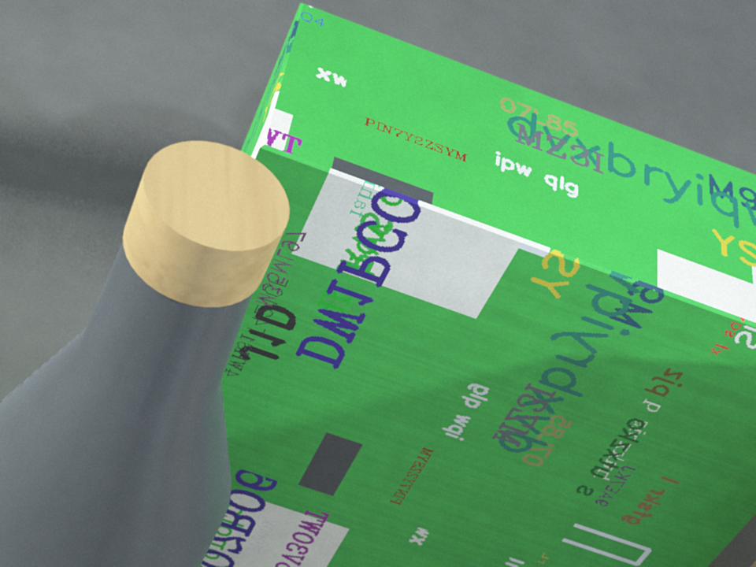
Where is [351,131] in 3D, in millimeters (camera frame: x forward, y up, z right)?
(387, 37, -6)

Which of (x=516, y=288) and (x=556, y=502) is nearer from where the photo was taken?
(x=516, y=288)

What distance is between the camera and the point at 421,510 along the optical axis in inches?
18.02

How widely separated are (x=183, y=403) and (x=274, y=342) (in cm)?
7.6

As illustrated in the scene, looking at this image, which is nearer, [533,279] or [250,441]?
[533,279]

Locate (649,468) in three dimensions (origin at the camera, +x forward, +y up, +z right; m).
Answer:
(0.433, -0.050, 0.073)

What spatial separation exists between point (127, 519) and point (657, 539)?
0.168 m

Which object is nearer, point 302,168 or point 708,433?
point 302,168

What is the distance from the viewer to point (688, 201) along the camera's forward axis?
1.366ft

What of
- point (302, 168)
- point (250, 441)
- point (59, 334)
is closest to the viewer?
point (302, 168)

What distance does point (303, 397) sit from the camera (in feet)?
1.413

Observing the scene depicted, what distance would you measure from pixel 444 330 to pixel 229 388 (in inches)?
2.53

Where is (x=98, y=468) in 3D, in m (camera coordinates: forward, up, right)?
(0.349, -0.040, -0.061)

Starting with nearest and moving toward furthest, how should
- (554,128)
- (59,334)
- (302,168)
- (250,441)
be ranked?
(302,168)
(554,128)
(250,441)
(59,334)

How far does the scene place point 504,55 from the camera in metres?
0.799

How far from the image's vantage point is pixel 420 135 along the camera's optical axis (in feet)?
1.298

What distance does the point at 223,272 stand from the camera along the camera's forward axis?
31.4 cm

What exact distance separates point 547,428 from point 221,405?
103 millimetres

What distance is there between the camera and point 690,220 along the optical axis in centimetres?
41.1

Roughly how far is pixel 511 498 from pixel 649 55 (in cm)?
44.9

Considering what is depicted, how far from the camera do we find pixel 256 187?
0.324 meters

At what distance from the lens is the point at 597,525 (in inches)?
17.82

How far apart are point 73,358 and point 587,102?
0.490m
